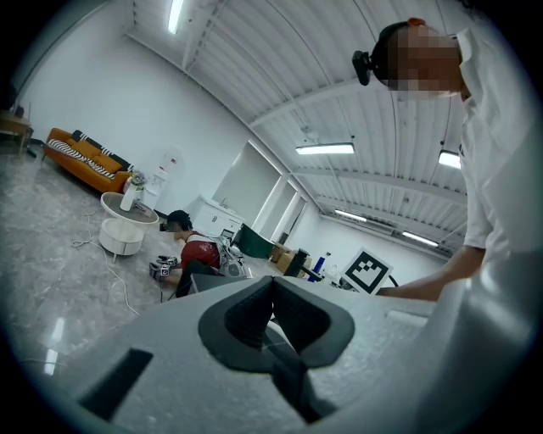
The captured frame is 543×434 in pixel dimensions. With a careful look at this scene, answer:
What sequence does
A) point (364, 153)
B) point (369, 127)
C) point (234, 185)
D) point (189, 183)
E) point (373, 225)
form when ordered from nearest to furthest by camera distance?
point (369, 127), point (364, 153), point (189, 183), point (234, 185), point (373, 225)

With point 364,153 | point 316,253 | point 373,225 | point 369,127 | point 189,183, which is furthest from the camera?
point 316,253

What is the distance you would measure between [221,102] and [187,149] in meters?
1.351

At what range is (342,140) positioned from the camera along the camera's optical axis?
81.16 inches

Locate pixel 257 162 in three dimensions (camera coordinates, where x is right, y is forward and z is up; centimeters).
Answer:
(-41.2, 340.5, 146.9)

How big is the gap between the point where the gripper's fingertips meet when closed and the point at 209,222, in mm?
2643

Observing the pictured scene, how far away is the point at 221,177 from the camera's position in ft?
9.386

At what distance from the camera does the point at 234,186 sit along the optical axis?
3173mm

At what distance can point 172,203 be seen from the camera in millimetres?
2299

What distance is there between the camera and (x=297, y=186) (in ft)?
15.180

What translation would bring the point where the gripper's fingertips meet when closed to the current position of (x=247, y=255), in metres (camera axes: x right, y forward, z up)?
(-0.648, 3.052, -0.995)

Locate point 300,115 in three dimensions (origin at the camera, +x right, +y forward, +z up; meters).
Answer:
(0.533, 2.020, 1.865)

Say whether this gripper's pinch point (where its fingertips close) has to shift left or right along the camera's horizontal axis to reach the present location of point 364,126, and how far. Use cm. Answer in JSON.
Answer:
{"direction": "right", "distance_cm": 145.5}

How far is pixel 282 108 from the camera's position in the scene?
180.5cm

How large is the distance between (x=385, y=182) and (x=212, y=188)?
381.7cm

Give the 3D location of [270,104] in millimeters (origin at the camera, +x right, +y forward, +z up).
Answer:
(-41, 2059, 2173)

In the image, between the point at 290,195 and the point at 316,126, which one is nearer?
the point at 316,126

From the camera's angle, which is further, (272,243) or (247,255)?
(272,243)

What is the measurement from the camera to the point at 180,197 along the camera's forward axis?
2.371 m

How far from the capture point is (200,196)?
259.8cm

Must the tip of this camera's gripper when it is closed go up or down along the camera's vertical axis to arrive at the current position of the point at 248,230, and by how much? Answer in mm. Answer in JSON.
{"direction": "down", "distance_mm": 336}

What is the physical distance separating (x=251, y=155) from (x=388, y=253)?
580.3 cm

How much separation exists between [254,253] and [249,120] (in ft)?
10.972

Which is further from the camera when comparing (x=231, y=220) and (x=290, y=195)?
(x=290, y=195)

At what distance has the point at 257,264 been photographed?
293.1cm

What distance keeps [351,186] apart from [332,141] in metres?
1.618

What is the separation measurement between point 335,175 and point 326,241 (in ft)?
10.610
